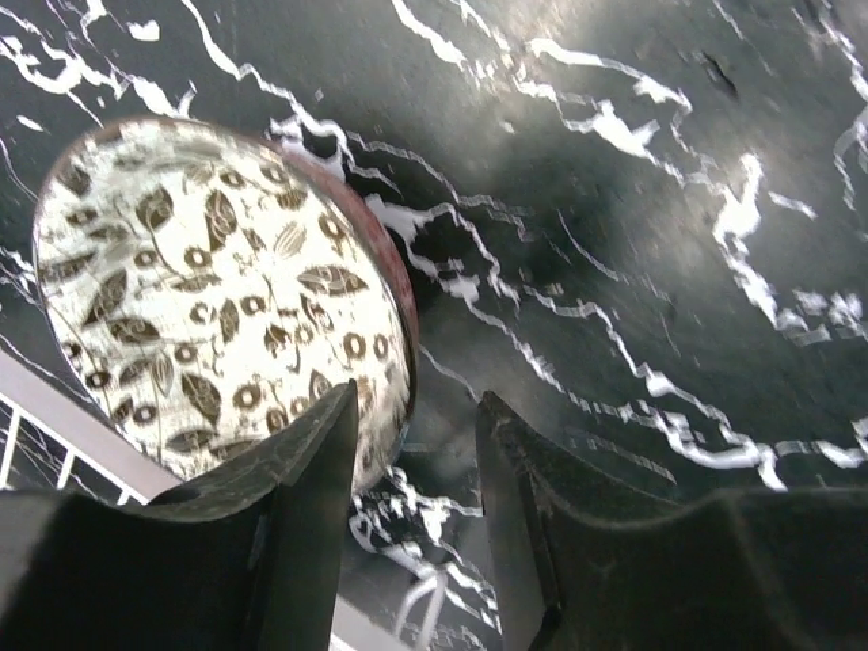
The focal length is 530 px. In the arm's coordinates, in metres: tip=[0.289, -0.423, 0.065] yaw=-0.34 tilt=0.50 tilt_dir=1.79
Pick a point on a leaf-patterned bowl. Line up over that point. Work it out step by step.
Leaf-patterned bowl: at (221, 284)
Spot straight below the gripper: (417, 396)
Error right in the picture ≈ -0.082 m
Error up in the picture ≈ 0.015 m
Picture right, in the arm's axes = (cos(yaw), sin(yaw)) = (cos(-0.34), sin(-0.34)) = (0.943, -0.333)
Picture up, in the arm's axes = (-sin(yaw), cos(yaw)) = (0.333, 0.943)
Move = error right × picture right + error up × picture up = -0.082 × (0.943, -0.333) + 0.015 × (0.333, 0.943) = (-0.072, 0.041) m
Goal = tip + move = (0.289, -0.423) + (-0.072, 0.041) = (0.217, -0.382) m
Distance to move = √((-0.072)² + 0.041²) = 0.083 m
Lined up before the move (within 0.02 m)? 0.083 ≥ 0.02, so no
